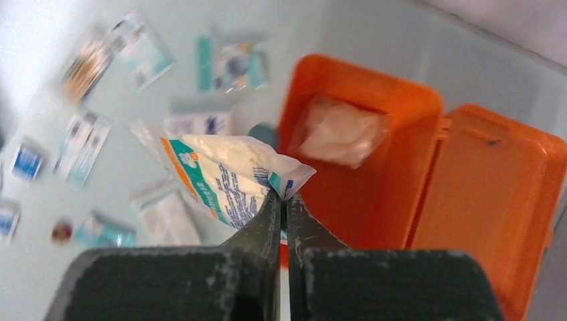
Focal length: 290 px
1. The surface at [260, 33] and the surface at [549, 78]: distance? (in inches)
Roughly 16.5 in in a straight line.
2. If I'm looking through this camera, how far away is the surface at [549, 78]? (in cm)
40.7 cm.
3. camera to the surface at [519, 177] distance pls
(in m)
The camera is 0.328 m from the surface at [519, 177].
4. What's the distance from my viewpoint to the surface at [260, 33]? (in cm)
It's 41.6 cm away.
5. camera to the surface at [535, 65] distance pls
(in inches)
Roughly 16.0 in.
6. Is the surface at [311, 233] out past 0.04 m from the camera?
yes
